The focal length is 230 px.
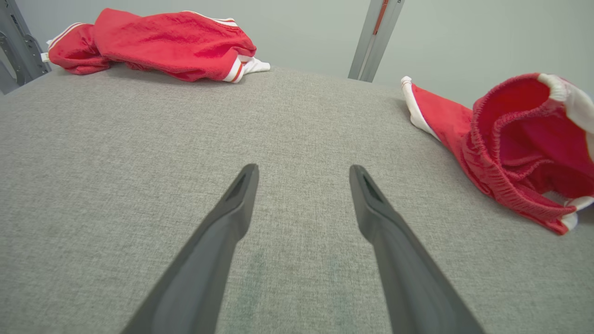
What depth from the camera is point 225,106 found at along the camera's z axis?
0.250 m

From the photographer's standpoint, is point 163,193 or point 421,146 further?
point 421,146

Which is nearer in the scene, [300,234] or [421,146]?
[300,234]

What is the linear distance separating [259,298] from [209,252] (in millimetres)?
83

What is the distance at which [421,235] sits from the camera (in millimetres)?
169

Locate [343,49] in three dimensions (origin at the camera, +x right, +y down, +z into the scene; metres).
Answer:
(0.133, -0.315, 0.645)

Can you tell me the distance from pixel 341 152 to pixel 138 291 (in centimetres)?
18.2

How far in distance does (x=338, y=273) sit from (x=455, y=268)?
0.086 meters

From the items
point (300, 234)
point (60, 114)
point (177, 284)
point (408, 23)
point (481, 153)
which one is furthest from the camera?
point (408, 23)

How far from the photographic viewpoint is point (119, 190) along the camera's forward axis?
160mm

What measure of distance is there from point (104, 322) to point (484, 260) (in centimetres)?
24.4

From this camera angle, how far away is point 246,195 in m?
0.086

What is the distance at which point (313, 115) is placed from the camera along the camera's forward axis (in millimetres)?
262

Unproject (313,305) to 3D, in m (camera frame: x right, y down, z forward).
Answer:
(0.010, 0.085, 0.130)

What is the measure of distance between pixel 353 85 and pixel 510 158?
9.16 inches

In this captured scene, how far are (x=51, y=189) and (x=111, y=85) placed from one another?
0.510 ft

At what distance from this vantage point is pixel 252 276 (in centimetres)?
13.5

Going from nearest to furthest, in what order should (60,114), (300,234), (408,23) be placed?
(300,234), (60,114), (408,23)

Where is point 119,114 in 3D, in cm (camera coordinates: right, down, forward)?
(-17.6, -4.5, 21.9)

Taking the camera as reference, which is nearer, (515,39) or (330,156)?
(330,156)

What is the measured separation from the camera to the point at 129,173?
171 millimetres

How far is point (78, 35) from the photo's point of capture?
0.272 metres

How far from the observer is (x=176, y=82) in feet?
0.909
